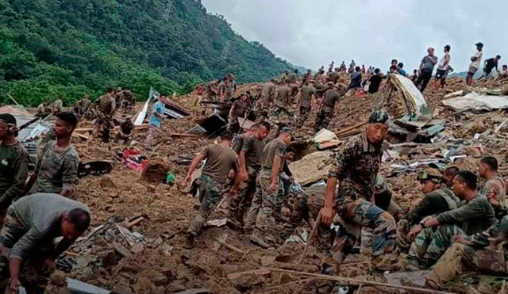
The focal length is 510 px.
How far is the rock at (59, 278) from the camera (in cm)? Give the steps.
Edges: (58, 270), (58, 286)
Physical size ≈ 15.1 cm
Apparent size = 286 - 270 = 16 px
Distance = focal length · physical size / apparent size = 510 · 15.1 / 16 = 481.3 cm
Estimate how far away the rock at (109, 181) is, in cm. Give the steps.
Edges: (99, 184), (116, 184)
Physical size ≈ 31.7 cm
Apparent size = 116 - 99 = 17 px
Distance = focal length · physical size / apparent size = 510 · 31.7 / 17 = 951.0 cm
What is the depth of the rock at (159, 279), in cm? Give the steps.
Edges: (151, 280), (168, 280)
Physical size ≈ 16.8 cm
Apparent size = 168 - 151 = 17 px
Distance = focal length · physical size / apparent size = 510 · 16.8 / 17 = 504.0 cm
